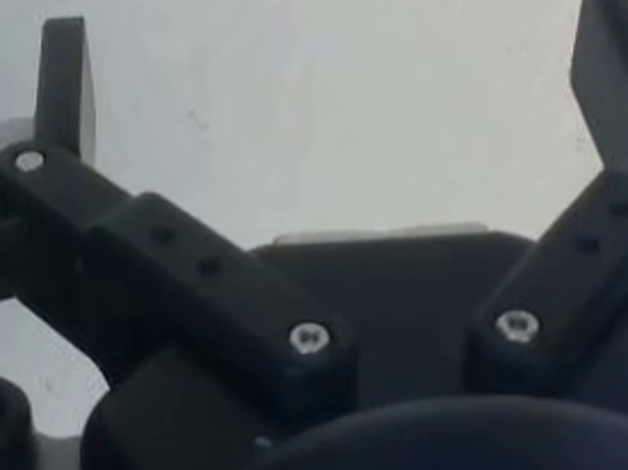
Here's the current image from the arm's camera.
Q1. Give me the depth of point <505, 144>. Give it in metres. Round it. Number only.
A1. 0.56

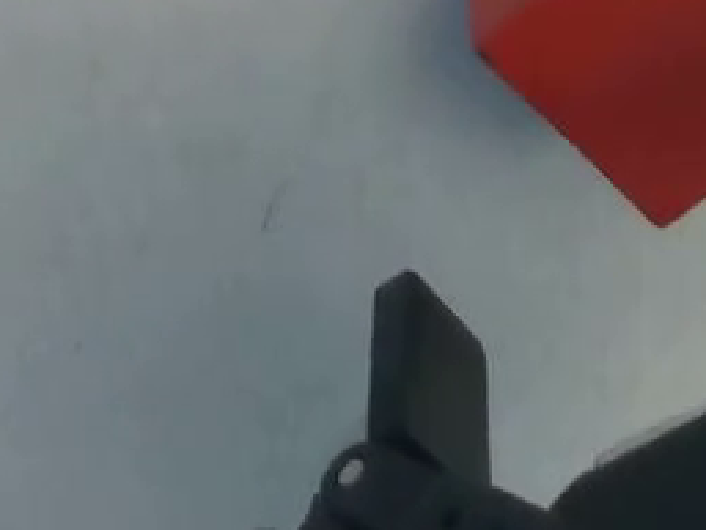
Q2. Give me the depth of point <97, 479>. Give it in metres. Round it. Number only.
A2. 0.39

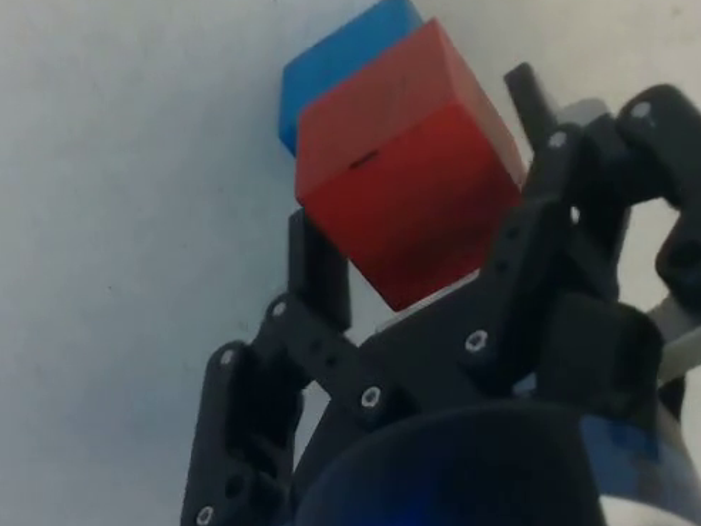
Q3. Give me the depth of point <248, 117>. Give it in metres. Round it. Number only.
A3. 0.32

